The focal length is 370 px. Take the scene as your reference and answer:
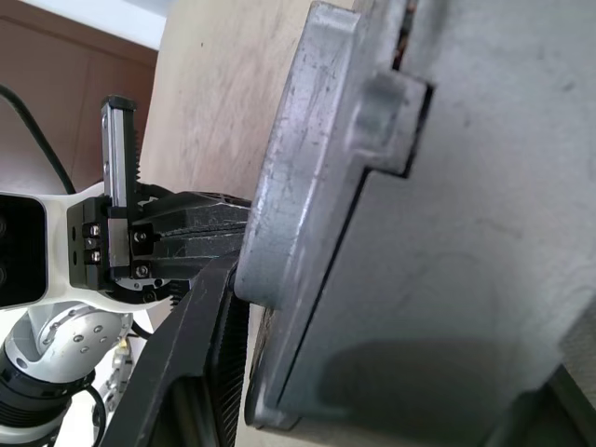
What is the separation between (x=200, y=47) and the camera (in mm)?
394

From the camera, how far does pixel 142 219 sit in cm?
15.0

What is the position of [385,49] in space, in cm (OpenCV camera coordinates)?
(1.3, -2.5, 5.2)

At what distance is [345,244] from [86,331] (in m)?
0.236

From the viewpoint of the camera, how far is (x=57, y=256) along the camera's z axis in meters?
0.163

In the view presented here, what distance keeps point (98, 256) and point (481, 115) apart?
146mm

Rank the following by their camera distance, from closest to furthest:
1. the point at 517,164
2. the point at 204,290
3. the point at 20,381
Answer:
the point at 517,164, the point at 204,290, the point at 20,381

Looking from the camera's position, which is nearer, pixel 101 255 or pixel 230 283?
pixel 230 283

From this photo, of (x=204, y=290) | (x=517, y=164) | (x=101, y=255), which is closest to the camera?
(x=517, y=164)

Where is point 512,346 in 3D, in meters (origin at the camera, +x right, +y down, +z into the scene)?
(0.033, 0.019, 0.055)

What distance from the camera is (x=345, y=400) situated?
0.194 ft

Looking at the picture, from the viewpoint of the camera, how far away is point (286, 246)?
2.49 inches

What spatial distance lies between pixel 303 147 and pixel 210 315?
0.034 m

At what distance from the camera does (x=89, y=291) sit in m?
0.161

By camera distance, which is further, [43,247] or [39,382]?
[39,382]

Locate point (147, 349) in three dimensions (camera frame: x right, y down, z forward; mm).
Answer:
(-26, 23, 65)

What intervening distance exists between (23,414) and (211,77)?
305 mm

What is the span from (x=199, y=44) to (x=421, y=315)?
42.2 centimetres

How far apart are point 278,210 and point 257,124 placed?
0.189m

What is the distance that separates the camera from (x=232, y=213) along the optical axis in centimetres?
11.6

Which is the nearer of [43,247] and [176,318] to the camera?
[176,318]

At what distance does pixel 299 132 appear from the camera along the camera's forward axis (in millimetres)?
60

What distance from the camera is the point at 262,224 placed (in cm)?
6.3
